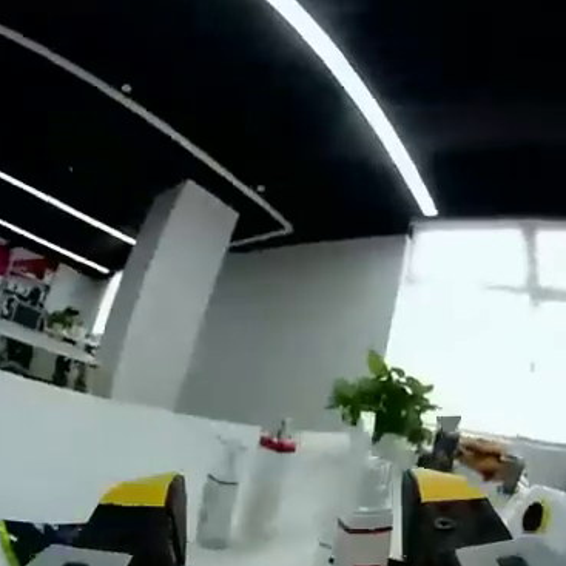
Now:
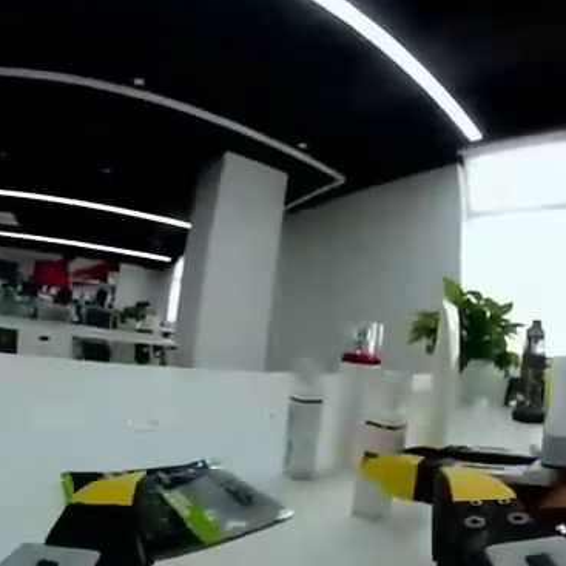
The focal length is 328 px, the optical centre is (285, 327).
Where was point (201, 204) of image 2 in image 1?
[150, 224]
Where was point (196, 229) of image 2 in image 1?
[140, 247]
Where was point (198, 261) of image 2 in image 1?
[135, 281]
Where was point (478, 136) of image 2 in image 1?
[433, 211]
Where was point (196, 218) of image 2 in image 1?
[142, 236]
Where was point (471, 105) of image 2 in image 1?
[433, 180]
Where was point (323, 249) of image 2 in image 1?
[258, 293]
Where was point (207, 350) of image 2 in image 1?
[126, 377]
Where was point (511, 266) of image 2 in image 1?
[440, 340]
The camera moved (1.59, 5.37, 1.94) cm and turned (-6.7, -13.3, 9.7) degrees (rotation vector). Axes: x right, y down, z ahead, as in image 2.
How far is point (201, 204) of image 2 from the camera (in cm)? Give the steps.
Same point in image 1: (150, 224)
Lens distortion: too large to triangulate
Depth ≈ 299.0 cm
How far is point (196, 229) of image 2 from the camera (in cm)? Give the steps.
Same point in image 1: (140, 247)
Lens distortion: too large to triangulate
Depth ≈ 296.4 cm
